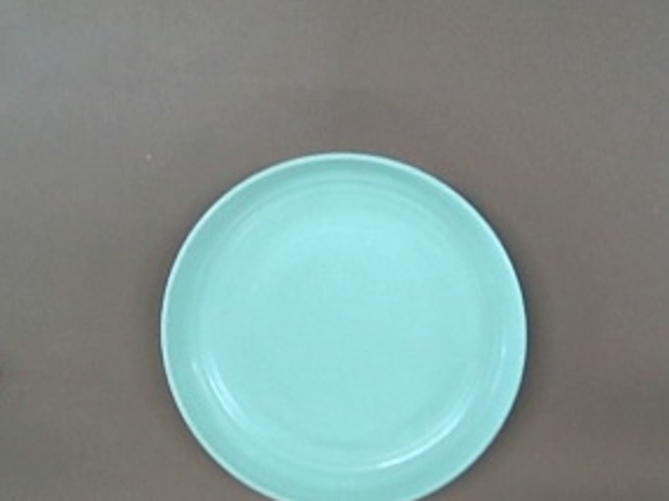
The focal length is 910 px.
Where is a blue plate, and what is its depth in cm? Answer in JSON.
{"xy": [346, 301], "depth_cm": 50.8}
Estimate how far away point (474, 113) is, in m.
0.49
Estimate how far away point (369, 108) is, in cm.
49.7
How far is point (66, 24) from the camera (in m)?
0.50
